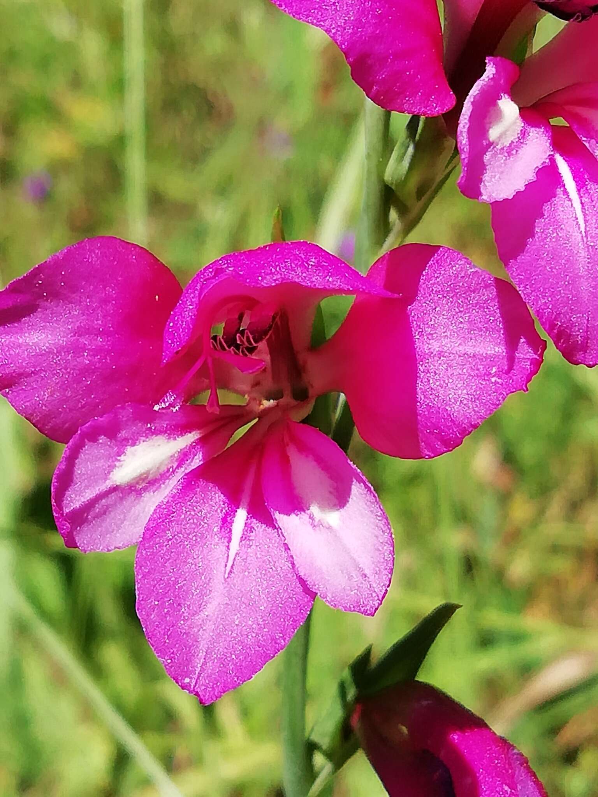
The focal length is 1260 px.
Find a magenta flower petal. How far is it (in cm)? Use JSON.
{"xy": [217, 576], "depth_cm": 11.6}
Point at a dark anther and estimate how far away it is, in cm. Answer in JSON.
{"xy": [241, 336], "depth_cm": 12.8}
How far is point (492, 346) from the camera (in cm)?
11.0
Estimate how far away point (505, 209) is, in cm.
10.9
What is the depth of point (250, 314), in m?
0.128
